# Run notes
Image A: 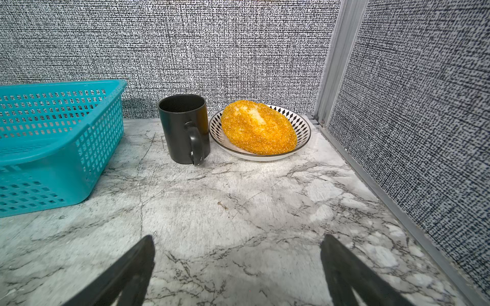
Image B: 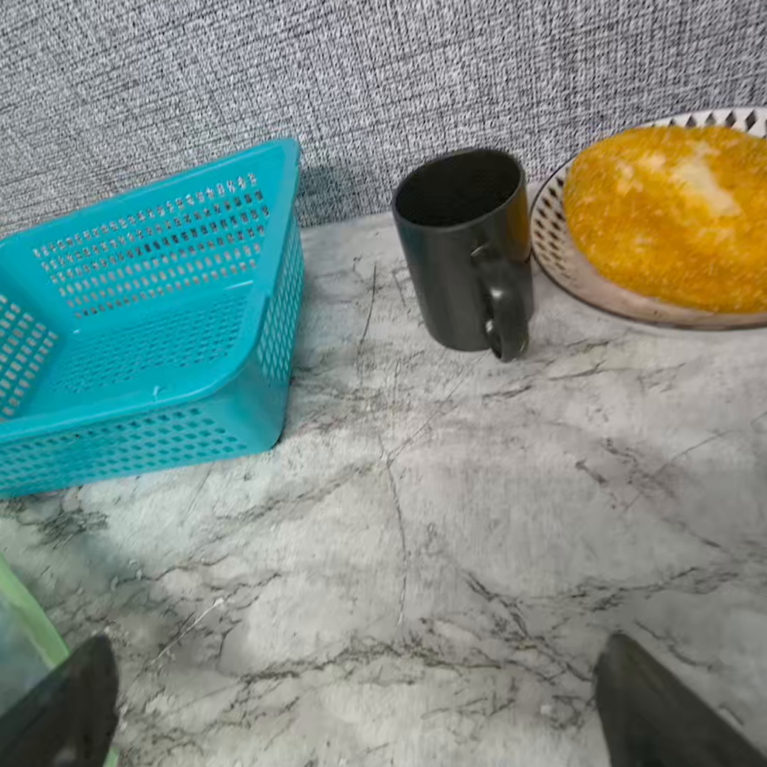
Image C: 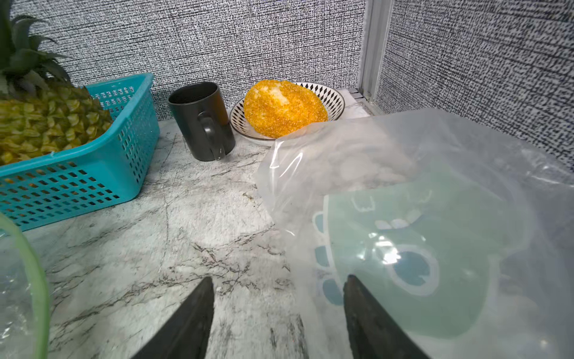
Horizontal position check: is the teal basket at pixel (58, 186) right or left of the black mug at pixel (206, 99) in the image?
Left
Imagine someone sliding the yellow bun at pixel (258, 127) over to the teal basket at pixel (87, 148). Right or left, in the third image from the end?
Left
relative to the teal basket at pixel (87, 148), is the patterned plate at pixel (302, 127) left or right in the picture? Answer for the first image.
Right
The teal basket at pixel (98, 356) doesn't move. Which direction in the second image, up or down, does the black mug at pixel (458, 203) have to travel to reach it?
Down
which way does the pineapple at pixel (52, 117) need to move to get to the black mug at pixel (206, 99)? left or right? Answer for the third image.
Right
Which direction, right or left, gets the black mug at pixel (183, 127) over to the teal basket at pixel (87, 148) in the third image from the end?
Left
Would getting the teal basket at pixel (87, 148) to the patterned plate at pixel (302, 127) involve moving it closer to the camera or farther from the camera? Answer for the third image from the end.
Farther
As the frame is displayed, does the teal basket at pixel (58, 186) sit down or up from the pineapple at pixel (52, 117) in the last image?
Down
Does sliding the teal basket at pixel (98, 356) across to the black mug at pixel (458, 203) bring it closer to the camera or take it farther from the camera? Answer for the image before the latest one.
Closer
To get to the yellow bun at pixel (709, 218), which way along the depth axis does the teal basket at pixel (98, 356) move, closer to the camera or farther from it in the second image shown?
Closer
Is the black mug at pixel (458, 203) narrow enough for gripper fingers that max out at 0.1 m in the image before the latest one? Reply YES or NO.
YES
